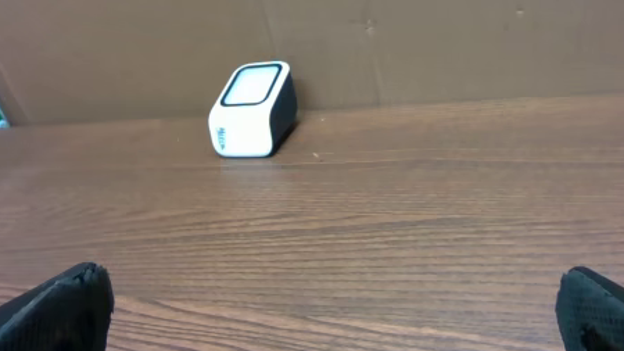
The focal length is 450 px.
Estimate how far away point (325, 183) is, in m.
0.495
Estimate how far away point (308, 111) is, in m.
0.693
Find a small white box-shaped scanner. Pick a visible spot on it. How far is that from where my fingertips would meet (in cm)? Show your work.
Where the fingertips would meet: pixel (343, 288), depth ≈ 9.5 cm
Small white box-shaped scanner: pixel (254, 111), depth ≈ 56.4 cm
Forward = object depth − fingertip depth = 56.4 − 9.5 = 46.9 cm
Right of the fingertips ≈ -11.2 cm
Down from the fingertips ≈ -4.9 cm
Total distance = √(forward² + right² + down²) = √(46.9² + (-11.2)² + (-4.9)²) = 48.5 cm
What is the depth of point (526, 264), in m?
0.337
